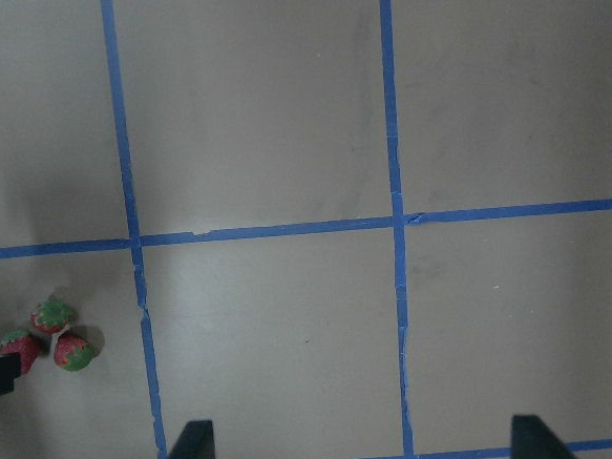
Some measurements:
would 60 centimeters of forward travel leave the gripper short of the strawberry @ (19, 341)
Return JSON. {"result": false}
How much do the fingers need to go left or right to get in line with the strawberry @ (19, 341)? I need it in cm. A rough figure will do. Return JSON. Use signs: + is right. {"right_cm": -29}
